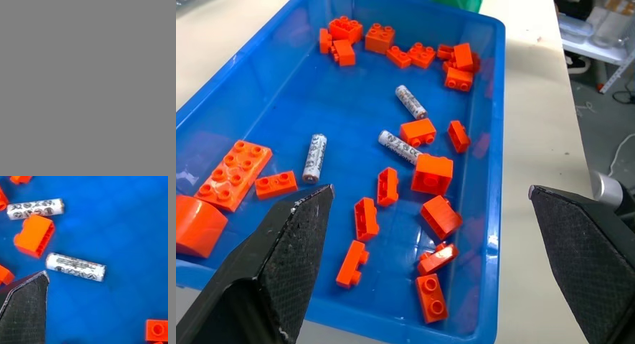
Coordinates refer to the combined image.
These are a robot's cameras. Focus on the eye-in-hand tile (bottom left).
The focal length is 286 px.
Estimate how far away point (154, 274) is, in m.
0.232
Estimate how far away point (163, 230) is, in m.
0.248
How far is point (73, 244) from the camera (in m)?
0.234
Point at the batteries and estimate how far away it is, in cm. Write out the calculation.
Pixel: (75, 267)
Edge pixels: (46, 260), (104, 274)
Size in pixels = √((104 - 46)² + (274 - 260)²) = 60 px
Physical size ≈ 4.5 cm
Depth = focal length · physical size / size in pixels = 286 · 4.5 / 60 = 21.4 cm
